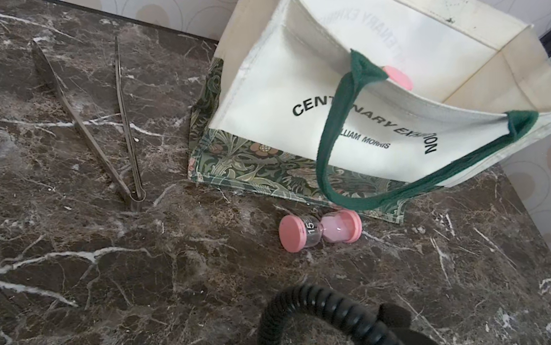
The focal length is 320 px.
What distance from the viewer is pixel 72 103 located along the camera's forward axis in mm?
370

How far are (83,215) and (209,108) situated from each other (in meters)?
0.216

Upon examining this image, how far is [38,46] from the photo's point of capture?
38.8 cm

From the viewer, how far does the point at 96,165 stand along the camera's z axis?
0.344 m

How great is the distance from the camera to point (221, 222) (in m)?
0.387

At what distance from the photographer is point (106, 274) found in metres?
0.289

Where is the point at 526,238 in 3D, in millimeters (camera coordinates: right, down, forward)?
(438, 117, 681)

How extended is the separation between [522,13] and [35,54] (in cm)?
85.1

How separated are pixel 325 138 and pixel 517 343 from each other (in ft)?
1.457

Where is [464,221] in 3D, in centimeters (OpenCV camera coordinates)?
(31.0, 8.2, 62.3)

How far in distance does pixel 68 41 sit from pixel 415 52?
46.3 cm

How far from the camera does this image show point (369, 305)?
1.404 ft

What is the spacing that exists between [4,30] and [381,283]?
0.592 m

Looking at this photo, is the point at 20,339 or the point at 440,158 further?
the point at 440,158

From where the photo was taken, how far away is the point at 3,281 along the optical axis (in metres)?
0.240

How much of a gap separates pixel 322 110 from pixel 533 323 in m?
0.479

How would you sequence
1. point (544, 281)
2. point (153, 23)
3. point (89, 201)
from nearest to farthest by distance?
point (89, 201) < point (153, 23) < point (544, 281)

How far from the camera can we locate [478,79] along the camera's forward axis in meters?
0.465

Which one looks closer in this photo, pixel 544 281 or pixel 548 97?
pixel 548 97

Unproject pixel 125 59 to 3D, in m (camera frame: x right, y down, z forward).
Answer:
(-0.220, -0.154, 0.450)

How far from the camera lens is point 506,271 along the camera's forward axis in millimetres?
602

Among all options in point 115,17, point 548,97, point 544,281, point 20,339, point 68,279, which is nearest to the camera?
point 20,339

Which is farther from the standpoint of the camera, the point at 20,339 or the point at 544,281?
the point at 544,281
